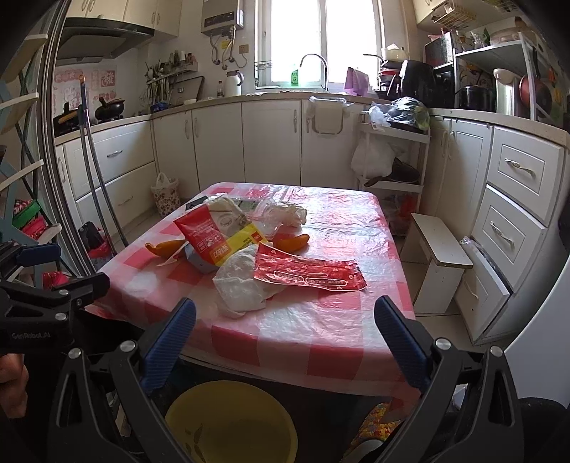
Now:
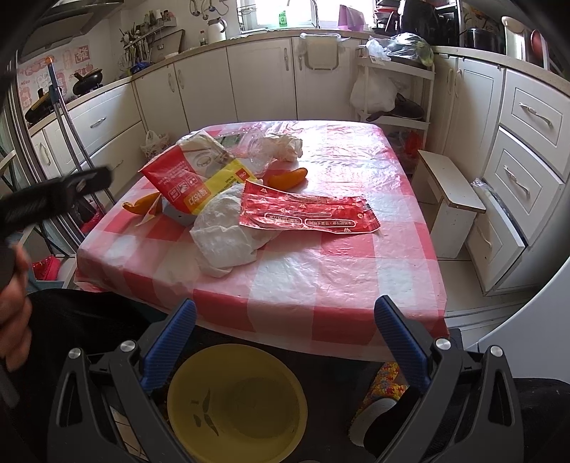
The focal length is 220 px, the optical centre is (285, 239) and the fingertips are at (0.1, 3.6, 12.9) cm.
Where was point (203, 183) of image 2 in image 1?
[225, 241]
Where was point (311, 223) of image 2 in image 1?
[310, 281]
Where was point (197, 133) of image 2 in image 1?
[220, 194]
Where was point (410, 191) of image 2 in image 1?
[395, 255]
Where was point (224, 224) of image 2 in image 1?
[241, 277]
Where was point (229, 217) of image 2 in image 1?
[245, 271]
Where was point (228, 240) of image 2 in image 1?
[244, 289]
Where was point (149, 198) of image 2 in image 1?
[172, 244]
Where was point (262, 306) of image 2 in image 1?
[269, 342]
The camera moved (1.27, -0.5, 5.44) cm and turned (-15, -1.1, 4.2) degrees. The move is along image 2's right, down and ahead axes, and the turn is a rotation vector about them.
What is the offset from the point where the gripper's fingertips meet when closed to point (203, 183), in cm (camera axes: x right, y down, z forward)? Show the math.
In image 1: (225, 241)
Lens distortion: too large to triangulate
Depth by eye ≈ 21.6 cm
Right of the camera ≈ -8.6 cm
Down from the camera ≈ -5.9 cm
Offset = (right, down, depth) - fingertips = (-8.6, -5.9, 21.6) - (0.1, 3.6, 12.9) = (-8.7, -9.5, 8.7) cm
Between the fingers? no
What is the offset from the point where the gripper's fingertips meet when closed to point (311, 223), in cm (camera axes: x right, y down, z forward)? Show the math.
In image 1: (310, 281)
Lens distortion: small
Corrected for the turn = (310, 281) rotated by (15, 1.1, -4.2) degrees = (315, 221)
Shift in x = 315 - 311 = 4 px, too small to triangulate
Depth by eye ≈ 22.5 cm
Right of the camera = (x - centre x) · depth / focal length = (311 - 285) · 22.5 / 220 = 2.7 cm
Down from the camera = (y - centre y) · depth / focal length = (223 - 239) · 22.5 / 220 = -1.6 cm
Offset = (right, down, depth) - fingertips = (2.7, -1.6, 22.5) - (0.1, 3.6, 12.9) = (2.6, -5.2, 9.6) cm
Between the fingers? no
